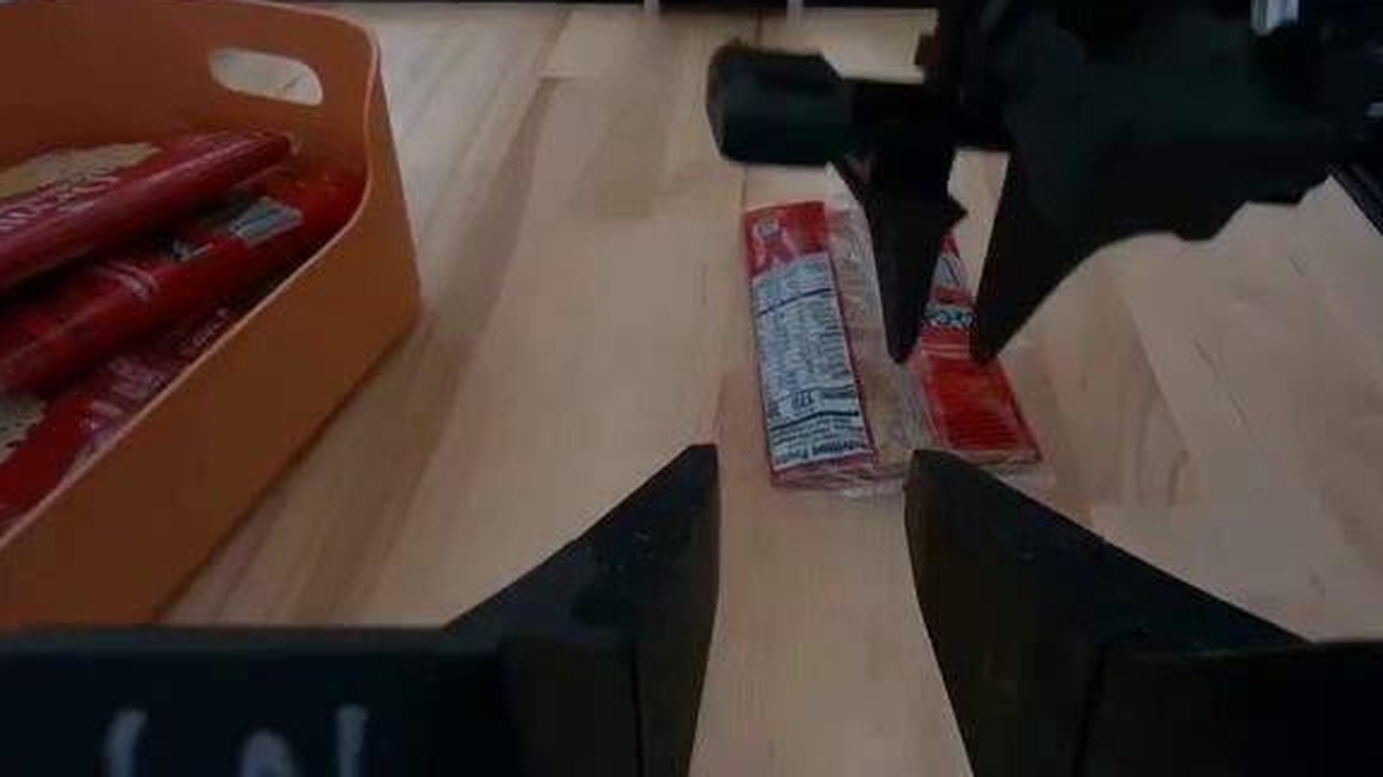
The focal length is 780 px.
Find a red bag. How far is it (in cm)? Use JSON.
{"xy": [167, 280], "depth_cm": 26.5}
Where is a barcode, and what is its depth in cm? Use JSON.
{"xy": [270, 220], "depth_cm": 30.0}
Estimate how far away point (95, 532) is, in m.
0.210
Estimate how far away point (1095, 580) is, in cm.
6.7
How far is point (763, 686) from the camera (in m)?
0.241
